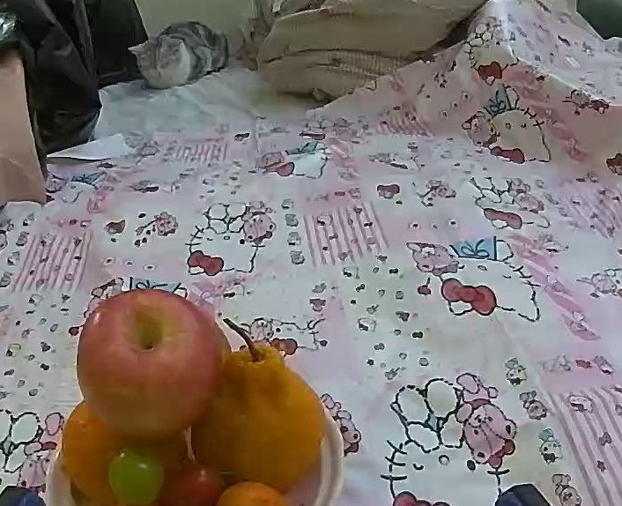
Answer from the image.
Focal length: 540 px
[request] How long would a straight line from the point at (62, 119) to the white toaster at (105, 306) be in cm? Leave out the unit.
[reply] not in view
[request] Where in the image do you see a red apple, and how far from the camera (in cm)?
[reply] (151, 363), 26.1 centimetres
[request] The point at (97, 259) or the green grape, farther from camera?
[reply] point at (97, 259)
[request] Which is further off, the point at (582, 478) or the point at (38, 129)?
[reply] point at (38, 129)
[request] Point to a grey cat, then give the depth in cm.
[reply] (181, 55), 128.1 centimetres
